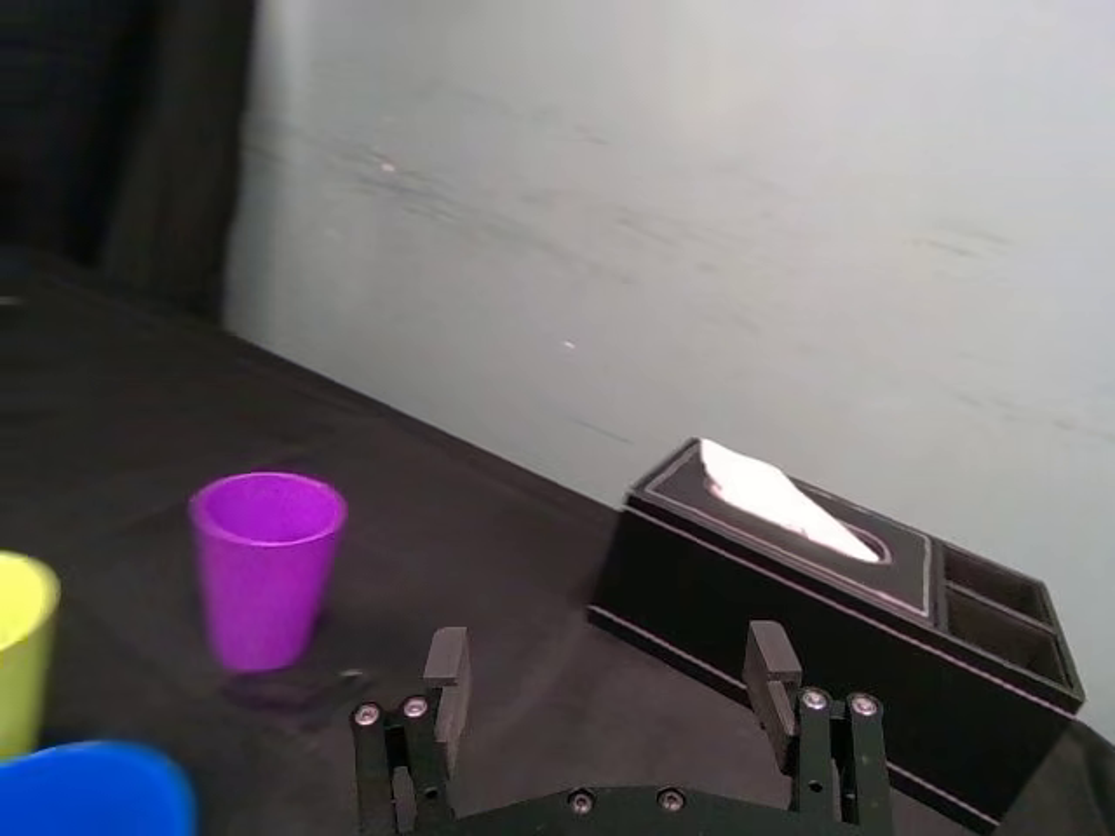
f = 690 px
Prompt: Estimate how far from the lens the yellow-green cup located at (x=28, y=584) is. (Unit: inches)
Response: Depth: 9.5 in.

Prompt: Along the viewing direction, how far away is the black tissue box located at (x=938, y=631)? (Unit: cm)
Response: That's 33.2 cm.

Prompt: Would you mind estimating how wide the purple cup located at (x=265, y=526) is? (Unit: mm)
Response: Probably around 57 mm.

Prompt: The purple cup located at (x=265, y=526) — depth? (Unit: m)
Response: Roughly 0.351 m.

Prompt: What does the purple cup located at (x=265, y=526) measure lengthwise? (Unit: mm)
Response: It's about 95 mm long.

